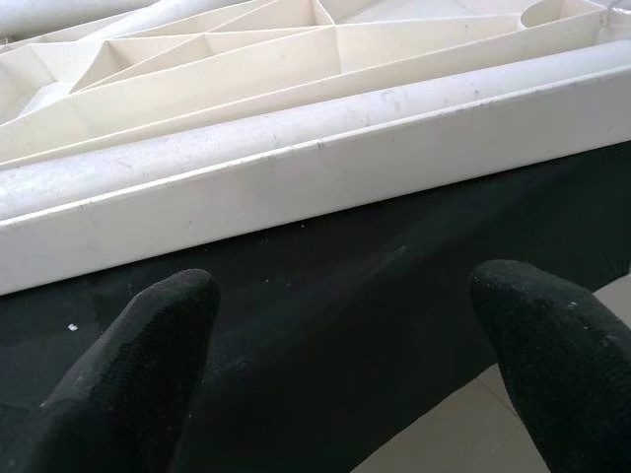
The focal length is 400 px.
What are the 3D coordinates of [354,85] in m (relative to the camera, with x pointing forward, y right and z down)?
(0.182, 0.016, -0.068)

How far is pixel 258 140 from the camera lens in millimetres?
155

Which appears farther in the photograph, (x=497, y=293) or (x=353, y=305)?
(x=353, y=305)

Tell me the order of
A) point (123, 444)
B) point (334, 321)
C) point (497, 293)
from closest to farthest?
point (123, 444), point (497, 293), point (334, 321)

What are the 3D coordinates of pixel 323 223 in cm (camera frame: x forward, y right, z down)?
(17.8, 0.2, -0.5)

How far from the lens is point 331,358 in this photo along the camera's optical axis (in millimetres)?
154

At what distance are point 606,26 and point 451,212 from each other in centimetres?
11.0

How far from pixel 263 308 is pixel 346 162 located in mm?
66

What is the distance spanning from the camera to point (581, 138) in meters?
0.163

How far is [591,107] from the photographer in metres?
0.154

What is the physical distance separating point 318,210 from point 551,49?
5.07 inches

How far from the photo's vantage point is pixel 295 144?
0.509 feet

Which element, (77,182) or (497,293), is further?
(77,182)

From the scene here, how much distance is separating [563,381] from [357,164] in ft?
0.365

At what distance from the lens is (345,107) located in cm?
15.7

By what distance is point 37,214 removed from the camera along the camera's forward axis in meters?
0.160

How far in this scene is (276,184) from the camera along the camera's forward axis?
0.163 m

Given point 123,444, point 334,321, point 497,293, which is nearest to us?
point 123,444

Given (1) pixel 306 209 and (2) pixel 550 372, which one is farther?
(1) pixel 306 209

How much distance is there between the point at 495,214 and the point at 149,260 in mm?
149

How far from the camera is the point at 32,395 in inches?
5.52

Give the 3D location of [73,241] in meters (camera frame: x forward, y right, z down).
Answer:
(0.167, -0.103, 0.003)

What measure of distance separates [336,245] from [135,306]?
4.00 inches
